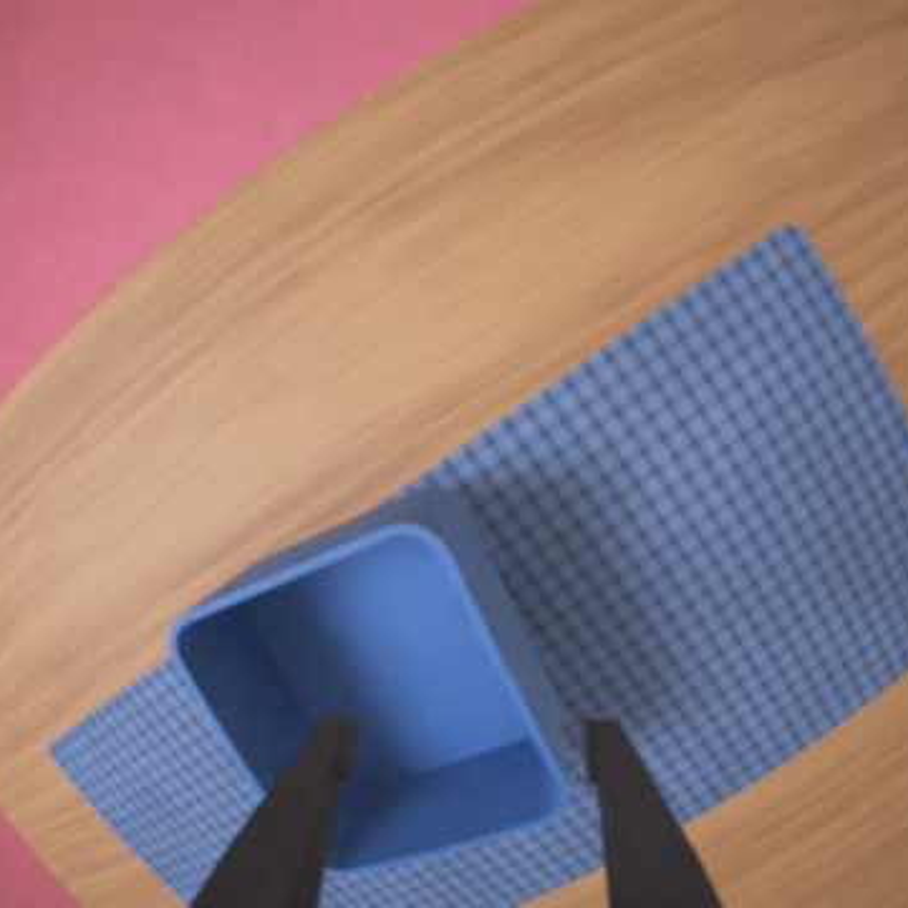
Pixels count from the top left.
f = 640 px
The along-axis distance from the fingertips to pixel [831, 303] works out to 17 cm.
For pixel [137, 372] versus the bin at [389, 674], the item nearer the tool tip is the bin.
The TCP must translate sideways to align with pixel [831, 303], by 17 cm to the right.
